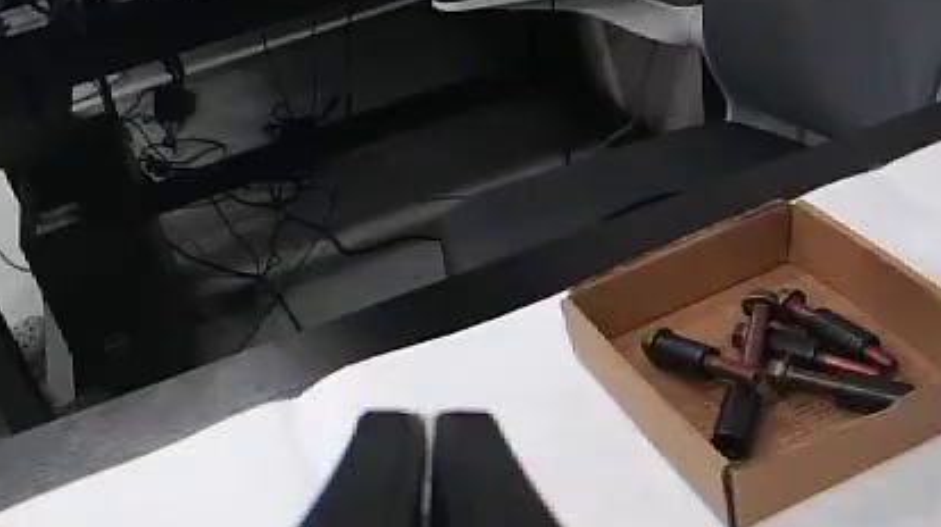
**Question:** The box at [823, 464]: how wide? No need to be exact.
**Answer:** I'd put it at 16 centimeters.

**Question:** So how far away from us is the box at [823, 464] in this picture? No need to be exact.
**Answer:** Roughly 50 centimeters.

